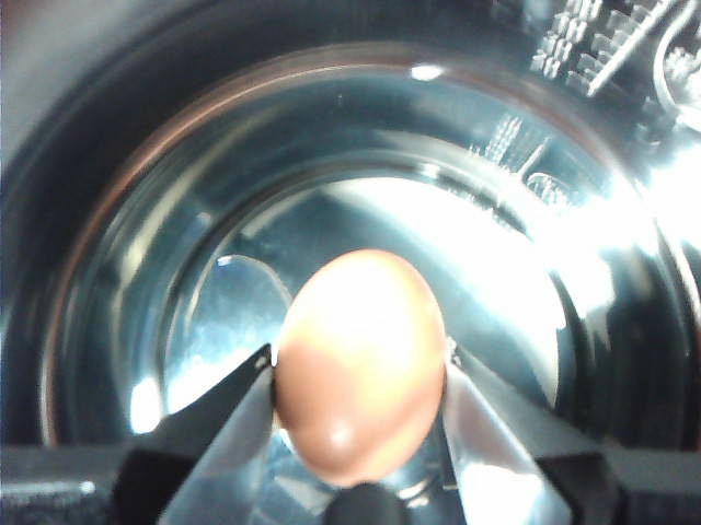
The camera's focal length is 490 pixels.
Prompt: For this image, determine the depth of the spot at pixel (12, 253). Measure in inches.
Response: Depth: 5.4 in.

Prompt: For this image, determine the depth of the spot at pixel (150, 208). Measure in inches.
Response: Depth: 6.7 in.

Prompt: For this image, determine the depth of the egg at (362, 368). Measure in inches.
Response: Depth: 4.4 in.

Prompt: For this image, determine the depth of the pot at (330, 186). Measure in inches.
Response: Depth: 7.7 in.

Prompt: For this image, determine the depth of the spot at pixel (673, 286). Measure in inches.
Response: Depth: 5.6 in.

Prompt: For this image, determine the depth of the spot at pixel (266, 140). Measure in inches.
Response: Depth: 6.9 in.

